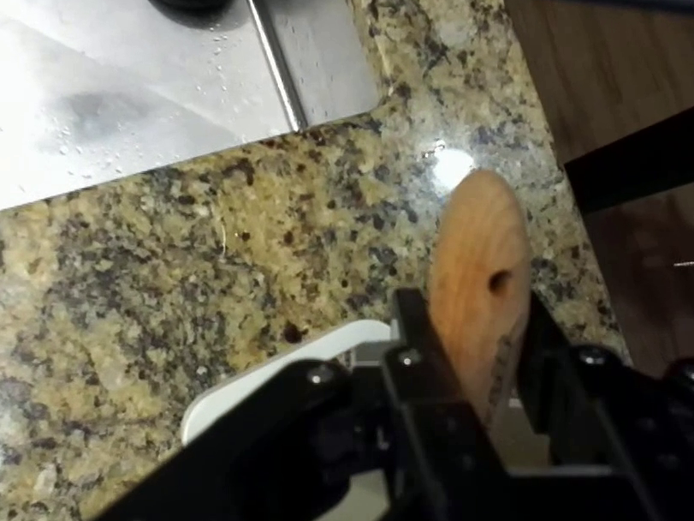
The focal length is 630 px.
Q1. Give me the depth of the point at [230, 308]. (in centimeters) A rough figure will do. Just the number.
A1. 30

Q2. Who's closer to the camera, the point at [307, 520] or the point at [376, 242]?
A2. point at [307, 520]

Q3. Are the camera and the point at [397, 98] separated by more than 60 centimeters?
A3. no

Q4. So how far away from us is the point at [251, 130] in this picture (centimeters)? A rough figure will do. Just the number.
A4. 48

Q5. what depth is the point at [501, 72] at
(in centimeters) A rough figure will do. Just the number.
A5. 36

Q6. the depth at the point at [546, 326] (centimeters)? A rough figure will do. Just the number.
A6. 14

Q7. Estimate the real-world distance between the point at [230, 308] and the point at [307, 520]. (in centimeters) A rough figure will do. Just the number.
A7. 19

